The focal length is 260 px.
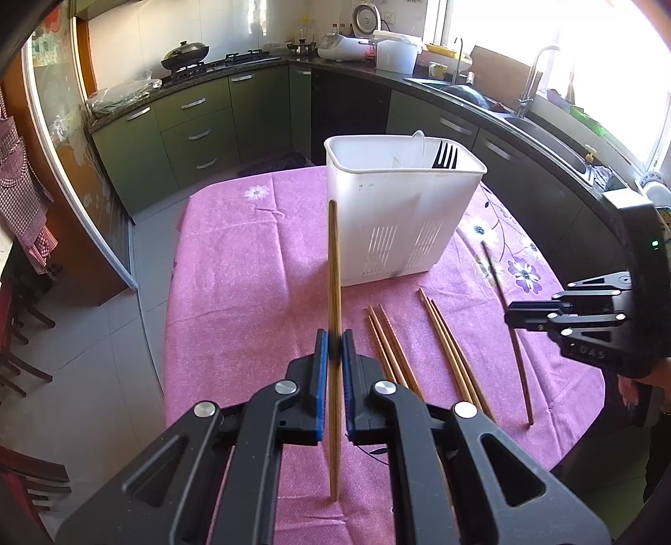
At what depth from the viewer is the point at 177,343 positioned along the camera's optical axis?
243mm

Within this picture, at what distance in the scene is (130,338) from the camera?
919mm

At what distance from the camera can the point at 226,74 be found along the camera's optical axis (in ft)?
3.452

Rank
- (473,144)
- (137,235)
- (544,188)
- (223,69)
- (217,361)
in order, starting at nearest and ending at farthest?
1. (217,361)
2. (544,188)
3. (473,144)
4. (223,69)
5. (137,235)

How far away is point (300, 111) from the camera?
141.4 cm

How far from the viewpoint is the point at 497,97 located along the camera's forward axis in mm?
810

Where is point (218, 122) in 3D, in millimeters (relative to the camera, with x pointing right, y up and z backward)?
(-703, 935, -1268)

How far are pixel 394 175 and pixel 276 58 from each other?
1723 mm

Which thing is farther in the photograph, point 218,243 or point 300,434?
point 218,243

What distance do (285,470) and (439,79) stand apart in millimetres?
1525

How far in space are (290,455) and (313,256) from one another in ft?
0.758

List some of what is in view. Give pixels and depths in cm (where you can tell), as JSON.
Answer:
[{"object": "white plastic utensil holder", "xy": [399, 210], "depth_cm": 21.0}, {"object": "wooden chopstick", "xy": [334, 268], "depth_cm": 14.2}, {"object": "black fork", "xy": [445, 155], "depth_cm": 22.7}, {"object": "wok", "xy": [185, 53]}, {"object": "sink", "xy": [541, 126]}]

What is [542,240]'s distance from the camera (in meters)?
0.606

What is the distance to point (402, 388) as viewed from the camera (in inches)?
3.04

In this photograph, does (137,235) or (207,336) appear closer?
(207,336)

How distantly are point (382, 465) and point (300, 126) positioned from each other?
177.7 centimetres

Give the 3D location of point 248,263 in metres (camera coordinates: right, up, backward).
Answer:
(-0.107, 0.014, -0.315)

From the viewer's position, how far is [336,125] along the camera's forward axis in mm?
1220
